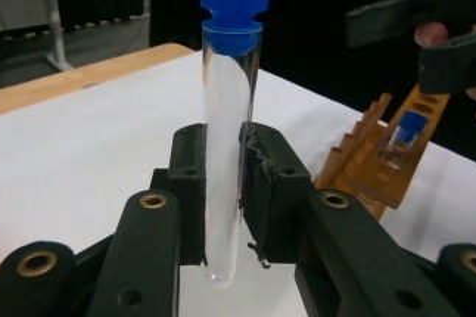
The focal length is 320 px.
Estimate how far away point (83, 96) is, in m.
0.432
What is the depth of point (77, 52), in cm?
197.9
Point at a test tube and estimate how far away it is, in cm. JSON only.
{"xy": [411, 123], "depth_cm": 23.1}
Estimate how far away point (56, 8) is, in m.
1.598
